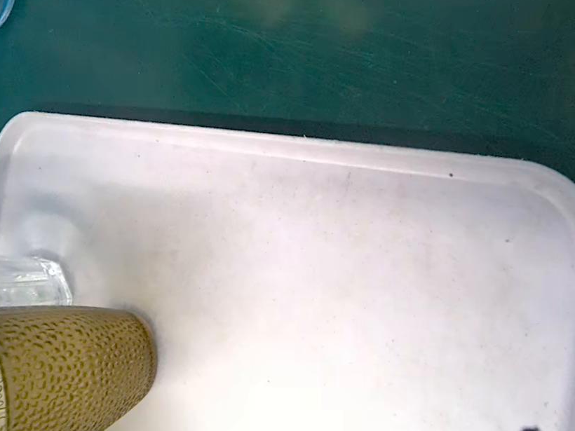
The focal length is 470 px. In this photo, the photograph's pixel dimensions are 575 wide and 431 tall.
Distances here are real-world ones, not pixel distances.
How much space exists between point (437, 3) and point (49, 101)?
27.6 cm

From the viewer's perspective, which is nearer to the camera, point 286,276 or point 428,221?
point 428,221

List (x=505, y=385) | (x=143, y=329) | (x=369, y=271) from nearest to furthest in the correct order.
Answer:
(x=505, y=385), (x=369, y=271), (x=143, y=329)

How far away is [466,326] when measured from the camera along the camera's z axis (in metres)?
0.205

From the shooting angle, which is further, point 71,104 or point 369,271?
point 71,104

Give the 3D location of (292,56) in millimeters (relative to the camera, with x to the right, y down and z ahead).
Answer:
(4, -82, 255)

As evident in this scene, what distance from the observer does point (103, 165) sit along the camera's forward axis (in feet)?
1.024

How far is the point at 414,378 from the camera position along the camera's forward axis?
215mm

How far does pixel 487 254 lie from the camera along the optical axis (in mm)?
203

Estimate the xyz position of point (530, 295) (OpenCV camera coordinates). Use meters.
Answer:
(0.101, 0.030, 0.195)

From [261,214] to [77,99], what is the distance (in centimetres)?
17.1

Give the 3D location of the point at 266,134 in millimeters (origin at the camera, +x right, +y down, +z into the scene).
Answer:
(-10, -41, 245)

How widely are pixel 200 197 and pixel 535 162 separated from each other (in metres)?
0.173

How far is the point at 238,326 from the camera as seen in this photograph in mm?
259

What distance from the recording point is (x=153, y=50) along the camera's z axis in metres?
0.301

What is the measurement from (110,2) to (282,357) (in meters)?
0.250

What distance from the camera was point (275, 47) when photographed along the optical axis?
260 millimetres

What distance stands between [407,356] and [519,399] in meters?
0.047

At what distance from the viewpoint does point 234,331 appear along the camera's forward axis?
10.22 inches

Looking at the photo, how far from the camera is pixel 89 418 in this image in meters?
0.231

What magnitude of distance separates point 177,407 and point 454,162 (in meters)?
0.195

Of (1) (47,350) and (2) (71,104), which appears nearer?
(1) (47,350)

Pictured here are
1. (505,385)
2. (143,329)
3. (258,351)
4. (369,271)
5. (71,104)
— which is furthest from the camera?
(71,104)
